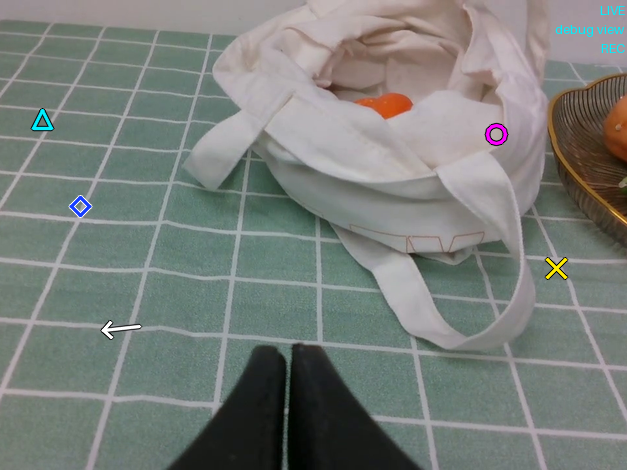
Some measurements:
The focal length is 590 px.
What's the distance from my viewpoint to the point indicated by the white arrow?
Approx. 27.9cm
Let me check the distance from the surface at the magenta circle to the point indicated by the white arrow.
Approx. 21.0cm
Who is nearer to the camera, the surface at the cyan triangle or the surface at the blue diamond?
The surface at the blue diamond
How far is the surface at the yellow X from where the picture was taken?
Approx. 34.9cm
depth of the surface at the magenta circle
Approx. 28.8cm
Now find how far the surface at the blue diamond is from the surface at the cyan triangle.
Approx. 10.5cm
